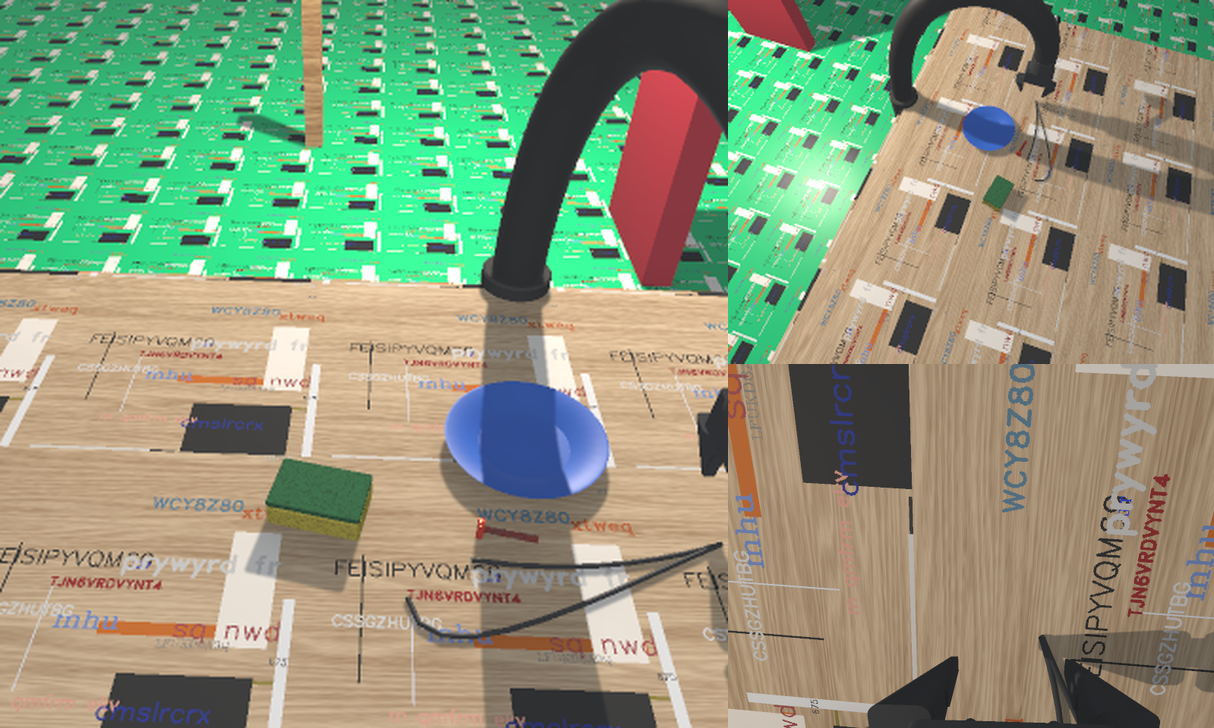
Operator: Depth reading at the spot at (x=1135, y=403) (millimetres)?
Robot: 161
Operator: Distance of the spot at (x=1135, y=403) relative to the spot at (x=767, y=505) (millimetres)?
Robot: 241
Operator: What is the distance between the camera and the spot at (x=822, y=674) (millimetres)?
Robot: 248
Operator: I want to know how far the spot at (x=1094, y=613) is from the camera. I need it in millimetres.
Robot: 199
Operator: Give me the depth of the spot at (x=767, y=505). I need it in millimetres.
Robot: 215
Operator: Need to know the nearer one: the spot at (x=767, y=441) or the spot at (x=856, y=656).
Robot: spot at (x=767, y=441)
